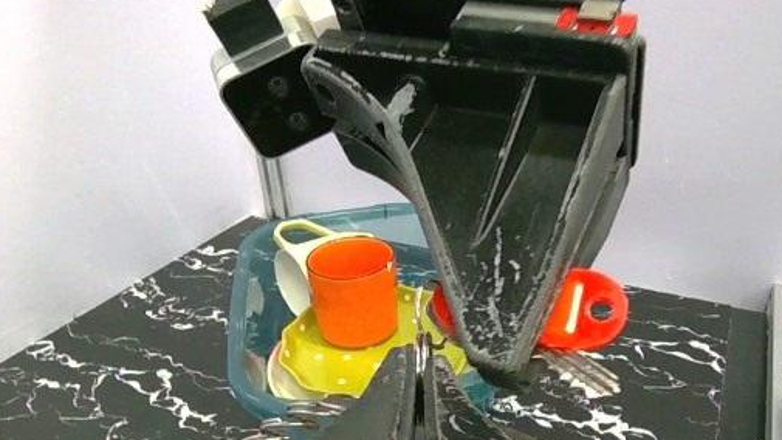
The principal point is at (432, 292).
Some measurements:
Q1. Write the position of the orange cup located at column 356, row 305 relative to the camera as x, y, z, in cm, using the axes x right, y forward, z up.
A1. (-7.2, 57.5, -1.3)

